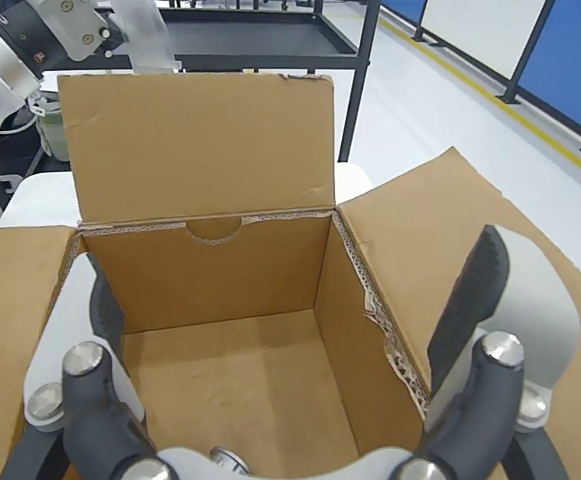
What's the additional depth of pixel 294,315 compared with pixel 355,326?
The difference in camera distance, pixel 294,315 minus pixel 355,326, is 0.12m.
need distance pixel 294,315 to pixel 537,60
Straight-line distance, pixel 294,315 to pixel 537,60: 2.77m.
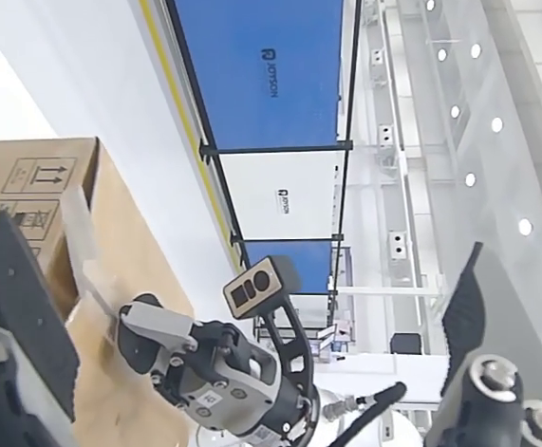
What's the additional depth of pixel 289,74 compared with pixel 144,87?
The difference in camera distance, pixel 289,74 minus pixel 144,87, is 0.44m.
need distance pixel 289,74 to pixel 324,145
Straight-line distance, pixel 289,74 to pixel 324,145: 0.70m.
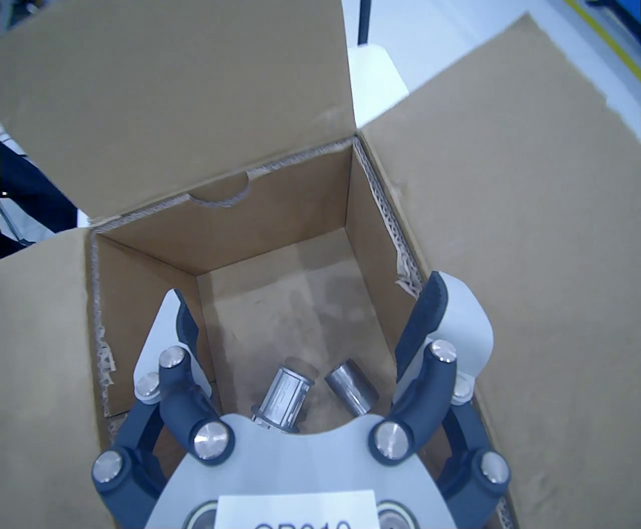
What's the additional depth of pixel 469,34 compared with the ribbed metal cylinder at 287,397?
The difference in camera distance, pixel 469,34 minus the ribbed metal cylinder at 287,397, is 0.94m.
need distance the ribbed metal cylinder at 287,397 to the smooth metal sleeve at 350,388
Straight-line distance, the ribbed metal cylinder at 287,397 to the smooth metal sleeve at 350,388: 0.06m.
